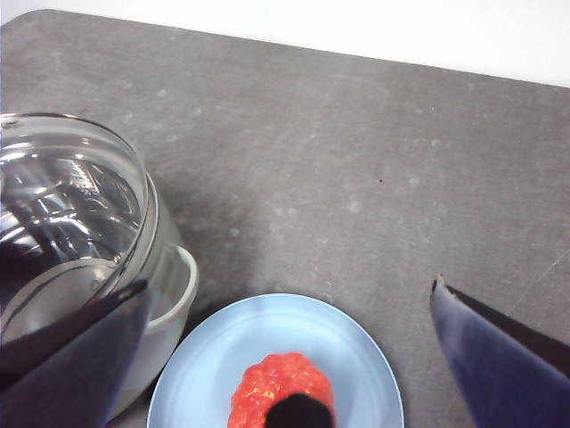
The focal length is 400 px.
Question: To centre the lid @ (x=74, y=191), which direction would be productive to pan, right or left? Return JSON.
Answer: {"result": "left"}

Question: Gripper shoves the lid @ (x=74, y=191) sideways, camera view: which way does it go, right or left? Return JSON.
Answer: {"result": "left"}

